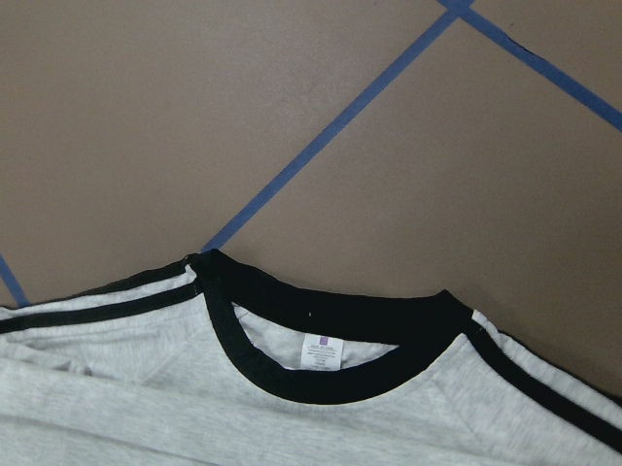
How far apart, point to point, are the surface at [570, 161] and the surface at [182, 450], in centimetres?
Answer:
31.2
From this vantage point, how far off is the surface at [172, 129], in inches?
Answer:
14.2
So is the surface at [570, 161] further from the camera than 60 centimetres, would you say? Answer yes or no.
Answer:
no
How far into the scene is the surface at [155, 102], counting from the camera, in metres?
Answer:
0.369
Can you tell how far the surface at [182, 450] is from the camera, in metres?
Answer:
0.296
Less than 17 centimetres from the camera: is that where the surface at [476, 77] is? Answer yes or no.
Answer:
no
